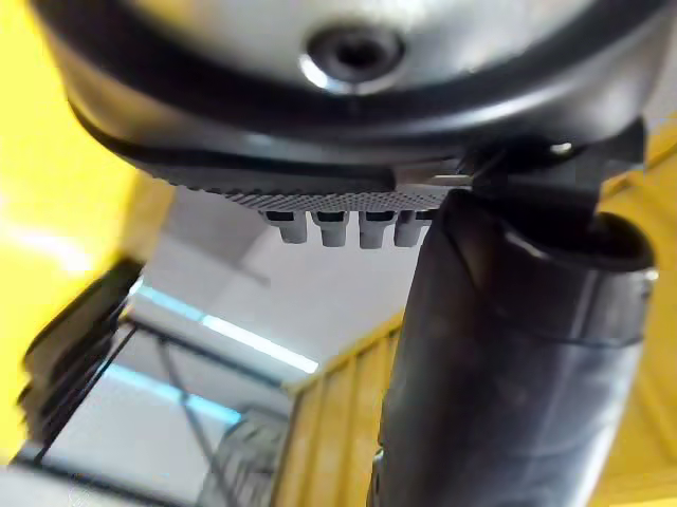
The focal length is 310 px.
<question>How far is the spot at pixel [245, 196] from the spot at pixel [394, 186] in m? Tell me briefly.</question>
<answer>Close to 0.035 m.</answer>
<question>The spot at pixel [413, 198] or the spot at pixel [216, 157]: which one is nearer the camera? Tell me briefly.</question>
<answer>I'd say the spot at pixel [216, 157].</answer>
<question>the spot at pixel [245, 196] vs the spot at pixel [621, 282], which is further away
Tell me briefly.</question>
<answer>the spot at pixel [245, 196]</answer>
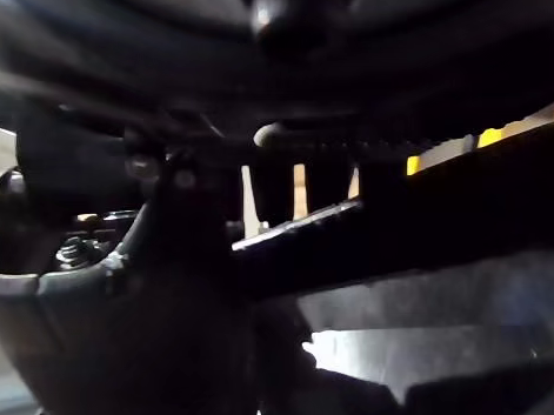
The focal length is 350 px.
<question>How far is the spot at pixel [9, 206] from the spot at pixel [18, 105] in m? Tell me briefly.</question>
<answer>Close to 0.026 m.</answer>
